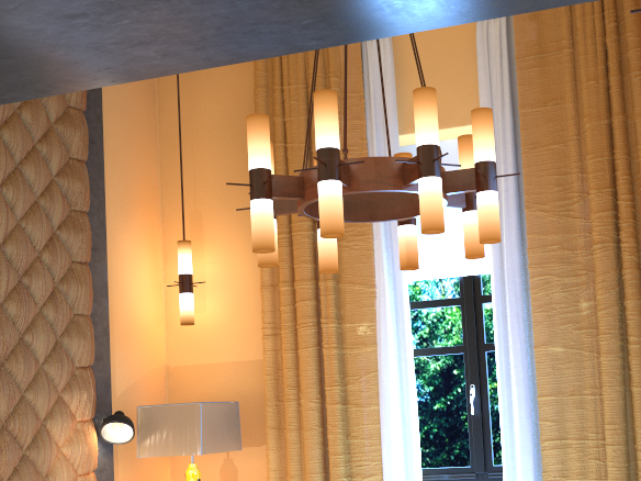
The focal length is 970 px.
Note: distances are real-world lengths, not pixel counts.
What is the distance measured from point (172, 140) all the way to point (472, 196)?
3007 millimetres

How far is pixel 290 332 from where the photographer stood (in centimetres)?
590

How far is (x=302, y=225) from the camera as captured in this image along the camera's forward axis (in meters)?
5.97

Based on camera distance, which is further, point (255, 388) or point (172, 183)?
point (172, 183)

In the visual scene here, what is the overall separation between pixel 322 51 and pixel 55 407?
8.70 ft

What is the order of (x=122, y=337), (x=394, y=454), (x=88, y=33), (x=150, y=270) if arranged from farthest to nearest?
(x=150, y=270)
(x=122, y=337)
(x=394, y=454)
(x=88, y=33)

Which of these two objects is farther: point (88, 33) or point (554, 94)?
point (554, 94)

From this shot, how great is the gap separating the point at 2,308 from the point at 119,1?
3.35 metres

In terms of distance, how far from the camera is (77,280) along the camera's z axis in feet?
18.0

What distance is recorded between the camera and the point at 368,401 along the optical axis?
5.71 meters

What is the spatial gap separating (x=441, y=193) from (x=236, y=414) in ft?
9.23

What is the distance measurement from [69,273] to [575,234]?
9.23ft

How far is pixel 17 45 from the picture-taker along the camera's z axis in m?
2.14

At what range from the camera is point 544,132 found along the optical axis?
5558 mm

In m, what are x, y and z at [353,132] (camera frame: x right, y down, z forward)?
(0.21, -0.65, 6.00)

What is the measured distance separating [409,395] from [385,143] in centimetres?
154

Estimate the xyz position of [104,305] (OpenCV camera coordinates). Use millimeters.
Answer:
(-1248, 386, 5788)

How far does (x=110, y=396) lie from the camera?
18.8 ft

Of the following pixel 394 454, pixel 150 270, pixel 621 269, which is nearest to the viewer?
pixel 621 269

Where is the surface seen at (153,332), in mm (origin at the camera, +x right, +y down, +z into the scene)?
(-1068, 592, 6336)

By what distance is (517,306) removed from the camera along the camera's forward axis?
5.46 meters

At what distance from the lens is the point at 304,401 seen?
579cm

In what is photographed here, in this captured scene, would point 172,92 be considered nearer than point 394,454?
No
